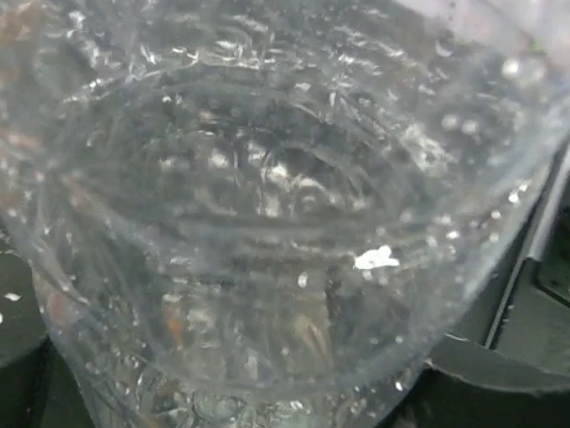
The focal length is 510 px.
Operator: Estimate how far from the lens the surface at column 507, row 269 is.
Robot: About 50.4 centimetres.
Operator: Which object lies further away from the lens, the surface at column 498, row 292 or the surface at column 4, row 254?
Robot: The surface at column 498, row 292 is the more distant one.
Operator: For this photo, is the surface at column 16, row 277 or the surface at column 555, row 301 closer to the camera?
Robot: The surface at column 16, row 277 is closest.
